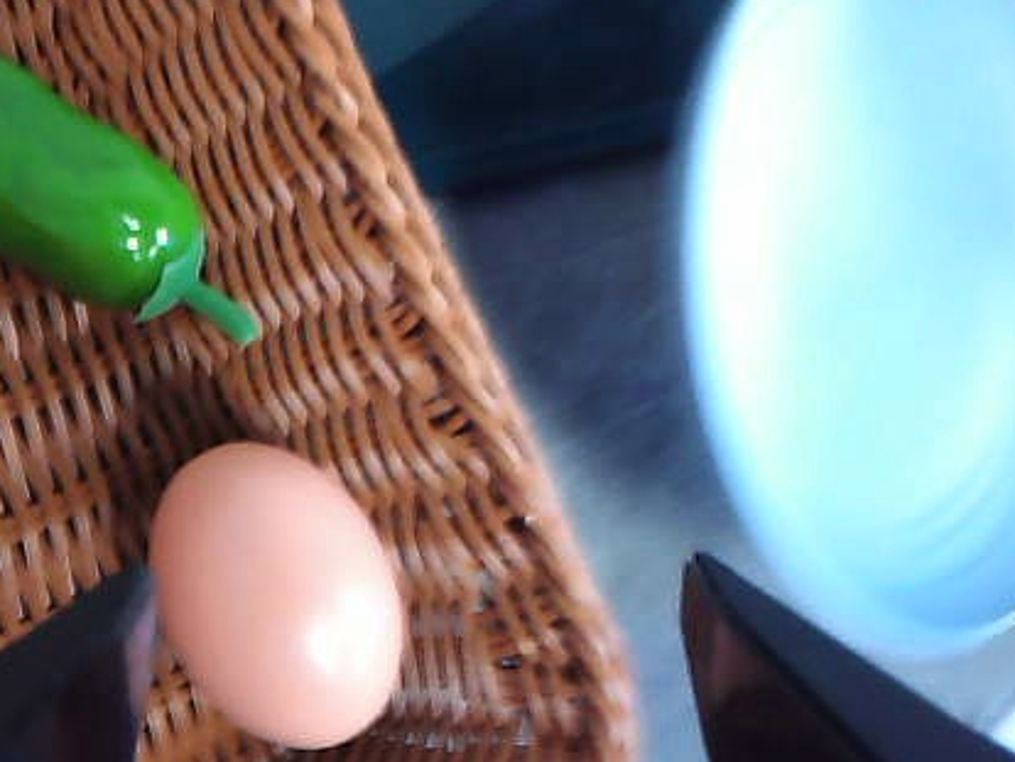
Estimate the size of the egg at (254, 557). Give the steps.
Actual size ~ 5.9 cm
Opposite edges: (199, 459), (355, 734)
Apparent size = sqrt((355 - 199)**2 + (734 - 459)**2) = 316 px
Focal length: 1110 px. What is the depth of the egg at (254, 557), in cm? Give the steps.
Distance = focal length * actual size / apparent size = 1110 * 5.9 / 316 = 20.7 cm
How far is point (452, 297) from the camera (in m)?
0.224
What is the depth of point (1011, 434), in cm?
34.9
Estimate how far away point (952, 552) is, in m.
0.329
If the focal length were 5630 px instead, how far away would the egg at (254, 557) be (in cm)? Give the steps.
Distance = focal length * actual size / apparent size = 5630 * 5.9 / 316 = 105.1 cm
